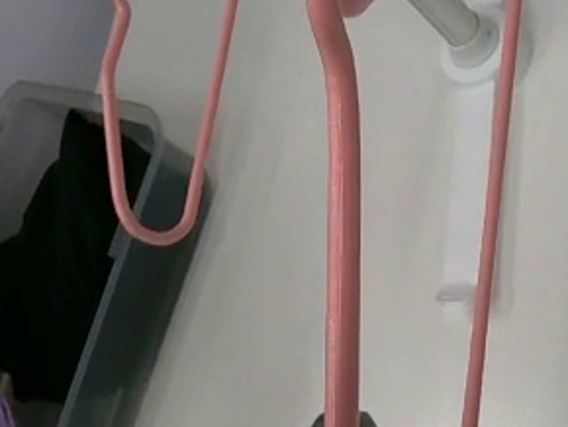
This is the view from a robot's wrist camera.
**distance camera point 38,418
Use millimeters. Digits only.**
780

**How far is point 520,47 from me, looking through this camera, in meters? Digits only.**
0.52

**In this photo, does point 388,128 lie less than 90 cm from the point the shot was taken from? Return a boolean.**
true

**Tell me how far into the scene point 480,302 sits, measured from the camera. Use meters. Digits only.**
0.47

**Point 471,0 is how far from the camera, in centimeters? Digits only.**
54

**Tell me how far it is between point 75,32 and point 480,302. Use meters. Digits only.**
0.67

